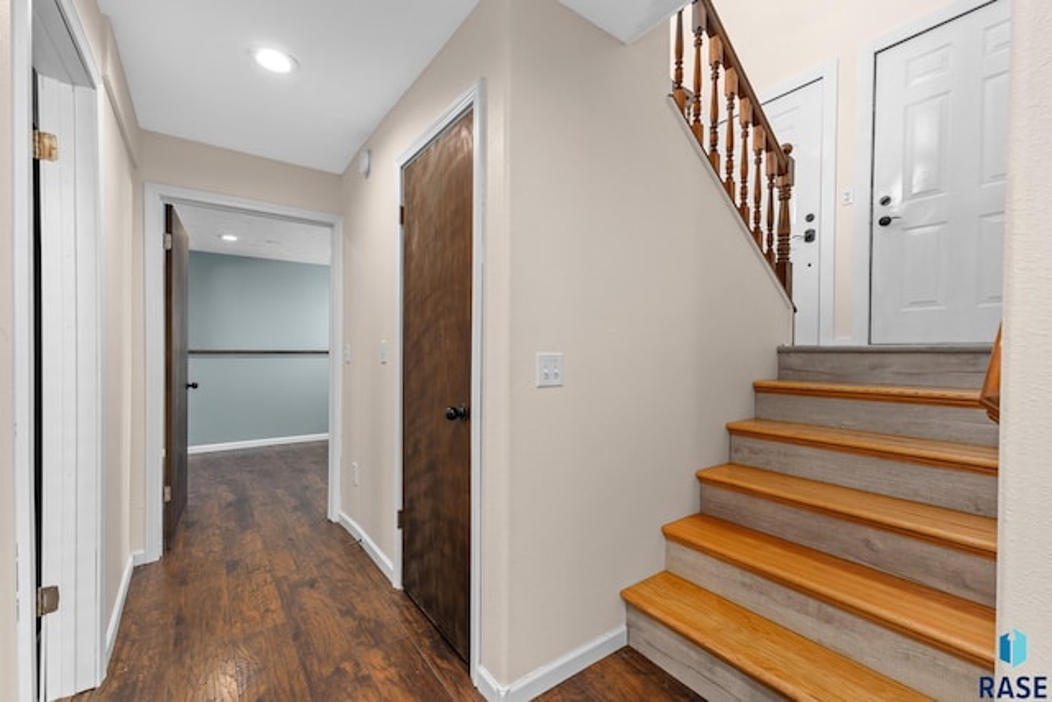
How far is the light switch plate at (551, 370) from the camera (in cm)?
153.1
